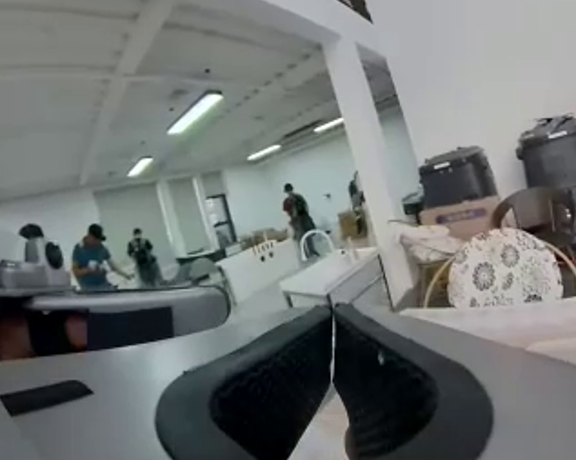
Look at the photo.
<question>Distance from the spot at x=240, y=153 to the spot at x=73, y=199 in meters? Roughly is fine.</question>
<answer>~3.3 metres</answer>
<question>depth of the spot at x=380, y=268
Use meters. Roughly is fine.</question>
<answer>~2.1 metres</answer>
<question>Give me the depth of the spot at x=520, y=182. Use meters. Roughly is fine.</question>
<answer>~2.0 metres</answer>
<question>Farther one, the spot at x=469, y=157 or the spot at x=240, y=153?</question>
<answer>the spot at x=240, y=153</answer>
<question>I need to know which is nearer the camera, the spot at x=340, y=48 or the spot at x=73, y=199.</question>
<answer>the spot at x=340, y=48</answer>
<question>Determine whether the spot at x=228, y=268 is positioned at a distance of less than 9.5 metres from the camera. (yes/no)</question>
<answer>yes</answer>
